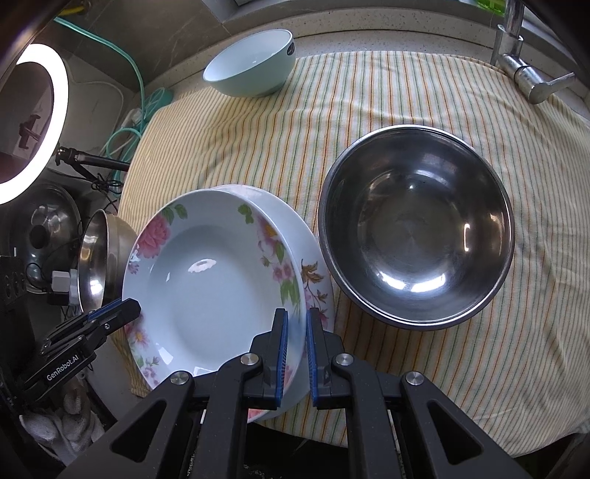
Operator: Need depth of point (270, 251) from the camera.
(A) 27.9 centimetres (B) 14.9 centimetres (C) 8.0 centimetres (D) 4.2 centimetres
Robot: (B) 14.9 centimetres
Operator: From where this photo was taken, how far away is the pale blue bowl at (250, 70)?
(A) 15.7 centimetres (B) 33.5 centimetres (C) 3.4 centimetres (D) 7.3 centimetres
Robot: (A) 15.7 centimetres
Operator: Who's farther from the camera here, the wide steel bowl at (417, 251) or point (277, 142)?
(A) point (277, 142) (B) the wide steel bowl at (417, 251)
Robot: (A) point (277, 142)
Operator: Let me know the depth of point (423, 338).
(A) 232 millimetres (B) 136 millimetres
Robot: (B) 136 millimetres
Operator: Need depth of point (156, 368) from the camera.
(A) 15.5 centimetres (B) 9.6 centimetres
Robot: (A) 15.5 centimetres
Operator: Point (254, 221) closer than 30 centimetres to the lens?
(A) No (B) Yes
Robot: (B) Yes
